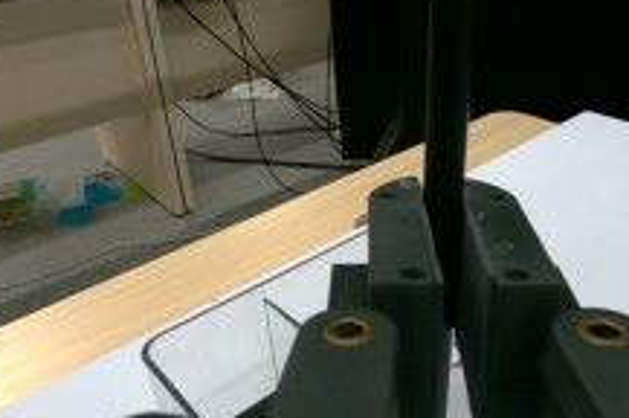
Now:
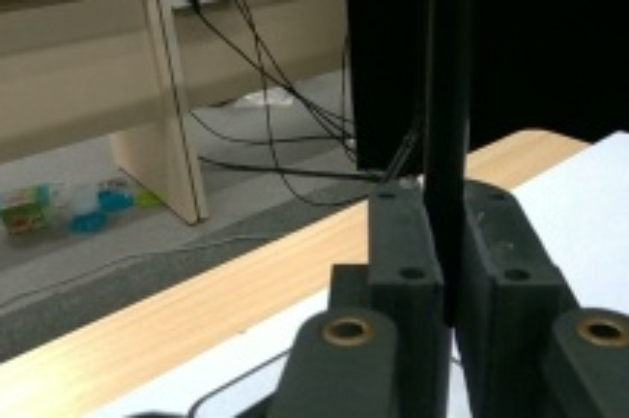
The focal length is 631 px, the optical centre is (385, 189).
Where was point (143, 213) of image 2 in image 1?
[130, 205]
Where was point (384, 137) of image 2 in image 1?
[368, 128]
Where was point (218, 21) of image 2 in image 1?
[202, 13]
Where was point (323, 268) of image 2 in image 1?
[298, 244]
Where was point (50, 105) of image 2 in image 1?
[35, 98]
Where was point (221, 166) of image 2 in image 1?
[206, 158]
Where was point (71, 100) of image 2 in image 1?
[55, 92]
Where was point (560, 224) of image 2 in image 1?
[525, 198]
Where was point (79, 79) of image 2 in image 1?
[63, 72]
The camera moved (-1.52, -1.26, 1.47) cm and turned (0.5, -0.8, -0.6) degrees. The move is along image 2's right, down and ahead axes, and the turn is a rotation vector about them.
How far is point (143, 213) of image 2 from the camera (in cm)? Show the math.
Match in image 1: (130, 205)
Lens distortion: small
Corrected for the turn = (130, 205) rotated by (-0.5, 0.8, 0.6) degrees = (140, 208)
Parallax in y = 208 − 213 = -5 px, too small to triangulate
Depth by eye ≈ 183.1 cm
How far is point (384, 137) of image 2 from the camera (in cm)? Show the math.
Match in image 1: (368, 128)
Lens distortion: small
Corrected for the turn = (368, 128) rotated by (-0.5, 0.8, 0.6) degrees = (377, 133)
Parallax in x = 377 − 384 = -7 px, too small to triangulate
Depth by eye ≈ 154.0 cm
